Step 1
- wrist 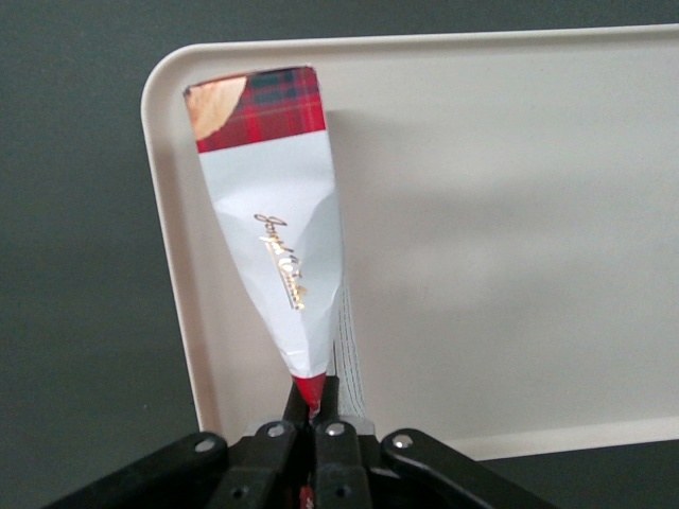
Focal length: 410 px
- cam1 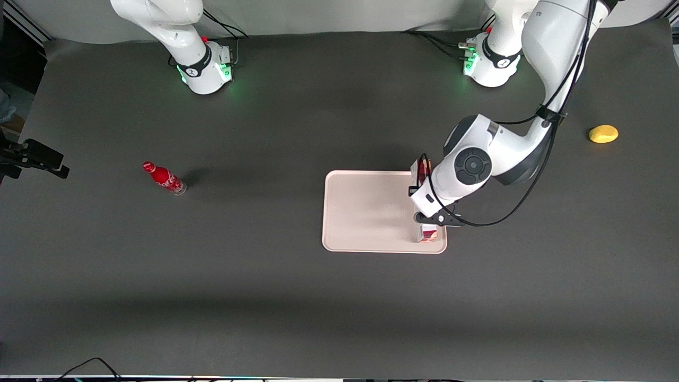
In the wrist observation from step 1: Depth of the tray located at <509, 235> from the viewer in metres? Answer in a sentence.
It's roughly 0.244 metres from the lens.
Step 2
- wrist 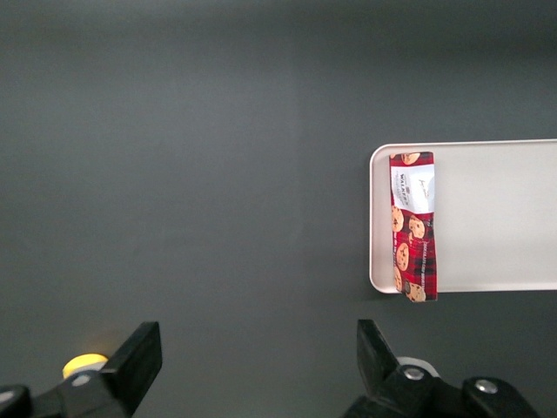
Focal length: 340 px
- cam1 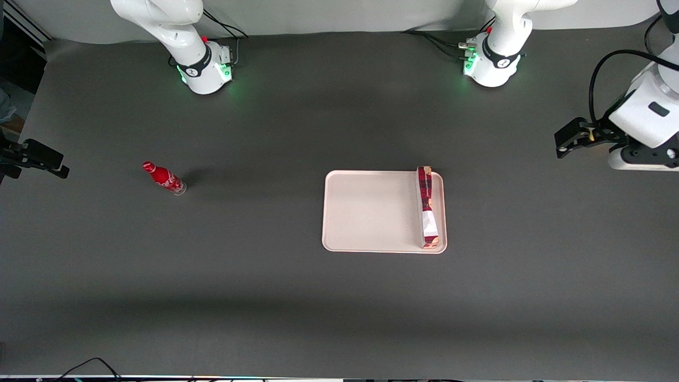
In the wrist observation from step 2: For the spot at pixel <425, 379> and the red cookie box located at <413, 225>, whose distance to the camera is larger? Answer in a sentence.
That's the red cookie box located at <413, 225>.
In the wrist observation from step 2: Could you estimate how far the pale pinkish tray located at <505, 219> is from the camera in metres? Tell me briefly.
0.594 metres from the camera.
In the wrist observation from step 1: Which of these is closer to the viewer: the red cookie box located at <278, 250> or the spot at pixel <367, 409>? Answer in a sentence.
Pretty sure it's the red cookie box located at <278, 250>.
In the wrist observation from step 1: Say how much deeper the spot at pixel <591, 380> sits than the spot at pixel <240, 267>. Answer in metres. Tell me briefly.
Around 0.149 metres, I think.
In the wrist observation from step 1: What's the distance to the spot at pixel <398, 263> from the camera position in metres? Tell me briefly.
About 0.244 metres from the camera.
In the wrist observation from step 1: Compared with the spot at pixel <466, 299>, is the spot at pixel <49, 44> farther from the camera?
No.
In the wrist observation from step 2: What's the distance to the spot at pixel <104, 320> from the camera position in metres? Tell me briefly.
About 0.650 metres from the camera.
